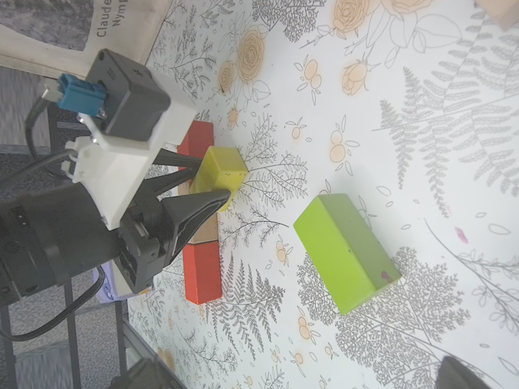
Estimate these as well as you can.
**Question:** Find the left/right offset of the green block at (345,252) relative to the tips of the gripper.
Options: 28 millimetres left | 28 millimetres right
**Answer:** 28 millimetres right

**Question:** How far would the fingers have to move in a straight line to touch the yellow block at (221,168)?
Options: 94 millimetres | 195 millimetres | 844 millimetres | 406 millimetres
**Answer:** 195 millimetres

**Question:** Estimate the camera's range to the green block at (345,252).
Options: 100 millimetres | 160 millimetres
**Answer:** 160 millimetres

